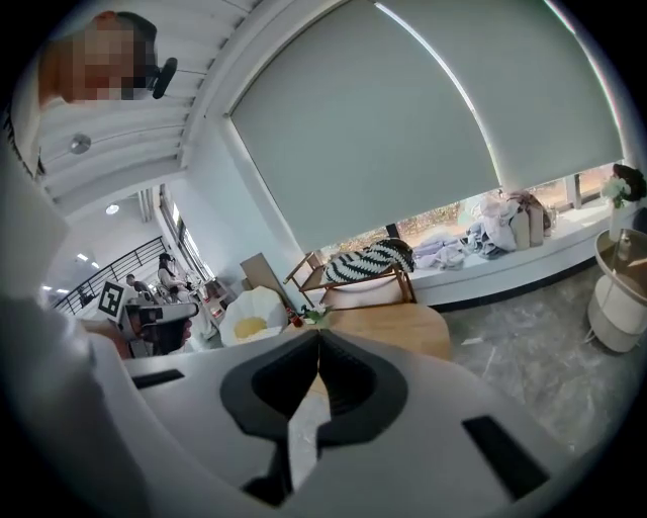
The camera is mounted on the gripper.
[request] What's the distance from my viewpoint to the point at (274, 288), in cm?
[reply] Approx. 181.7 cm.
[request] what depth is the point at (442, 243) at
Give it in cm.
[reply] Approx. 93.6 cm.
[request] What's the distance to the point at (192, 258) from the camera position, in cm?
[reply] Approx. 437.2 cm.
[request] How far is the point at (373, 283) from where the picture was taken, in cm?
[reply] Approx. 109.4 cm.
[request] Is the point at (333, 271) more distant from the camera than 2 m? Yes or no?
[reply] No.
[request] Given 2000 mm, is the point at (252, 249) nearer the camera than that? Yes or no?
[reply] Yes.
